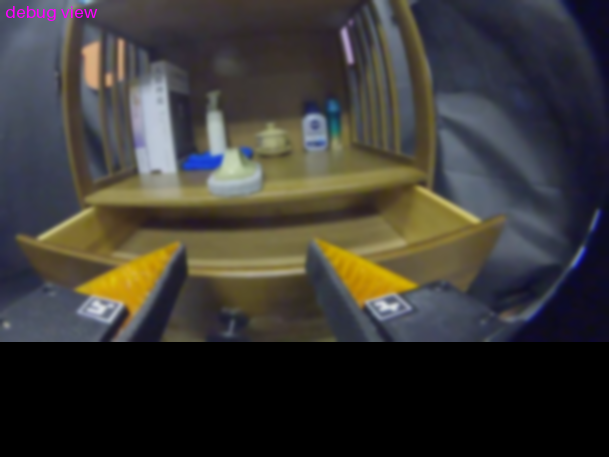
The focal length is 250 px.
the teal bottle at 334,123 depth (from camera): 625 millimetres
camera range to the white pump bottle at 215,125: 548 millimetres
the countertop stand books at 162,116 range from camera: 425 millimetres
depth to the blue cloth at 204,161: 478 millimetres
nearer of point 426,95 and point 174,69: Point 426,95
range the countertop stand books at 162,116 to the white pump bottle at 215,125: 143 millimetres
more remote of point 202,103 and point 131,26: Point 202,103
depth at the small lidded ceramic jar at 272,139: 558 millimetres
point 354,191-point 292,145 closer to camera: Point 354,191
